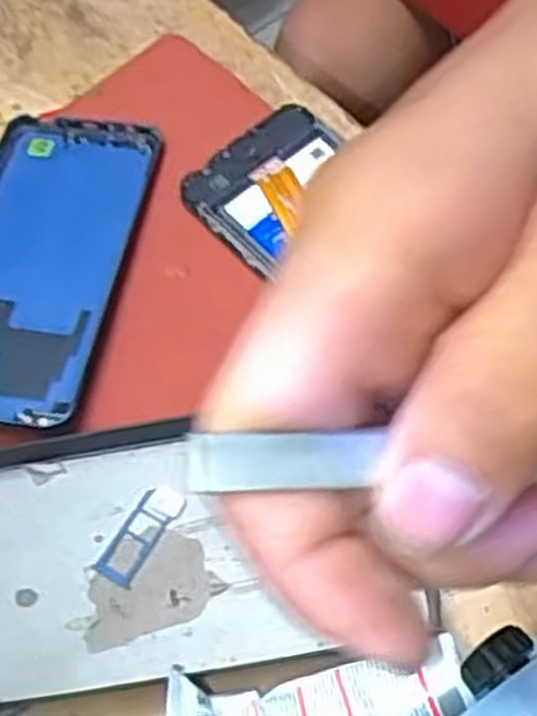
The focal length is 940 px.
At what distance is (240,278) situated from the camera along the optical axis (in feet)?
1.356

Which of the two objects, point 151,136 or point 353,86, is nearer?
point 151,136

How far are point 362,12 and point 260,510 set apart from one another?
0.596 meters

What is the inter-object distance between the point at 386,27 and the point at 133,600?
479mm

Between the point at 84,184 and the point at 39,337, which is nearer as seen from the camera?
the point at 39,337

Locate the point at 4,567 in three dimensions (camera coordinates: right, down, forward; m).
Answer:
(-0.100, 0.080, 0.362)

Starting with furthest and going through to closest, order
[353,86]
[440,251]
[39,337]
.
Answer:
1. [353,86]
2. [39,337]
3. [440,251]

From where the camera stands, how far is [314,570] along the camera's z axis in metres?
0.145

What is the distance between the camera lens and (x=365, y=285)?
14.0cm

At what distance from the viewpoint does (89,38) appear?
0.511 m

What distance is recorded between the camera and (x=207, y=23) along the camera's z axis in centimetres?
50.3

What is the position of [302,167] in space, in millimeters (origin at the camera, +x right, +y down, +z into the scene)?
(16, -83, 434)

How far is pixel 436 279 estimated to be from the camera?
141 mm

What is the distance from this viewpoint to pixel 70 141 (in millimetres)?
466

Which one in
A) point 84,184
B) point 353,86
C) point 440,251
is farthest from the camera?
point 353,86

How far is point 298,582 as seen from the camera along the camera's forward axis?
0.478 feet

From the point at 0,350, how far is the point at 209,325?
86 millimetres

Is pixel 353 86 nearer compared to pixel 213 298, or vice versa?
pixel 213 298

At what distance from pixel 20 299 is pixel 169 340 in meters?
0.067

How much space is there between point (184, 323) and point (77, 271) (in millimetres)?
55

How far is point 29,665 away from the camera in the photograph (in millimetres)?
338

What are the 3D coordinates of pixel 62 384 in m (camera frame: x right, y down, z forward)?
(-0.082, 0.012, 0.392)

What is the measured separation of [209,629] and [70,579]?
0.058 meters
